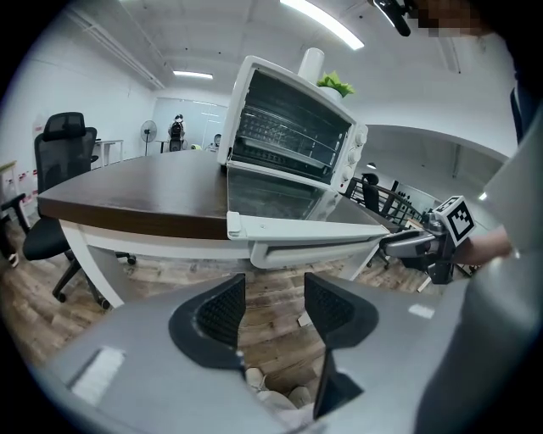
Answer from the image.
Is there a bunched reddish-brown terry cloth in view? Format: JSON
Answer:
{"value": false}
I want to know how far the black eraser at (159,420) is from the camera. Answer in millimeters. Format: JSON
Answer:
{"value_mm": null}
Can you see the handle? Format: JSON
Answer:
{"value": true}
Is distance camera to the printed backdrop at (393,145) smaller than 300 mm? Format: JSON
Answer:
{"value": null}
